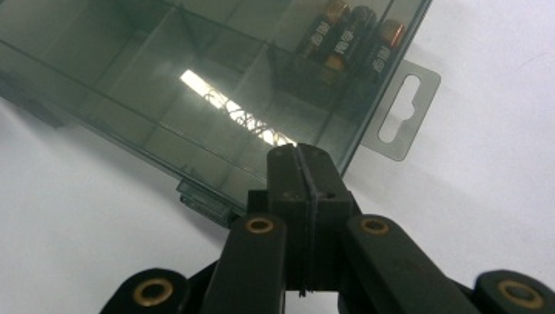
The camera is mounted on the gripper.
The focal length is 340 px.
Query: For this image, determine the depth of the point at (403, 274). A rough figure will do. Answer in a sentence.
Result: I'd say 58 mm.
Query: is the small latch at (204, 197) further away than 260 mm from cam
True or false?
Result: False
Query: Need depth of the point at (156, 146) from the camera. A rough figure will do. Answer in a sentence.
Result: I'd say 148 mm.
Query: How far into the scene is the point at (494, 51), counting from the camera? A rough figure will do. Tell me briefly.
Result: Approximately 179 mm.
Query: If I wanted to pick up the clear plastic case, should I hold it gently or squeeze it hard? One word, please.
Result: Gently
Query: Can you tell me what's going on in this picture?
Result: A black gripper is closed in front of a see-through, divided plastic case with a few batteries in one corner, all on a white surface.
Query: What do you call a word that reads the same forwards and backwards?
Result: A palindrome
